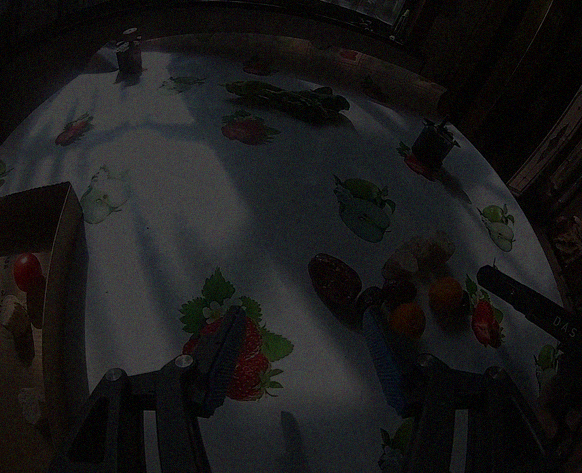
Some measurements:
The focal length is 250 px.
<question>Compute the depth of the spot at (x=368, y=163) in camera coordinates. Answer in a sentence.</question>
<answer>It's roughly 0.315 m from the lens.</answer>
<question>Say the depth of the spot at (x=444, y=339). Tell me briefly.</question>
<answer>0.189 m, roughly.</answer>
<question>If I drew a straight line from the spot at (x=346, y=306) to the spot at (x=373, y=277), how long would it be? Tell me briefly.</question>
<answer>Looks like 0.041 m.</answer>
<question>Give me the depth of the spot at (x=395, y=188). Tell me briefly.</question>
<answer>Depth: 0.299 m.</answer>
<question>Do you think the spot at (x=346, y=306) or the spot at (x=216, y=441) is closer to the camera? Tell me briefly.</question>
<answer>Looks like the spot at (x=216, y=441).</answer>
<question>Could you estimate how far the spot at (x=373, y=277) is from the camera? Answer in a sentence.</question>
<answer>It's roughly 0.213 m from the lens.</answer>
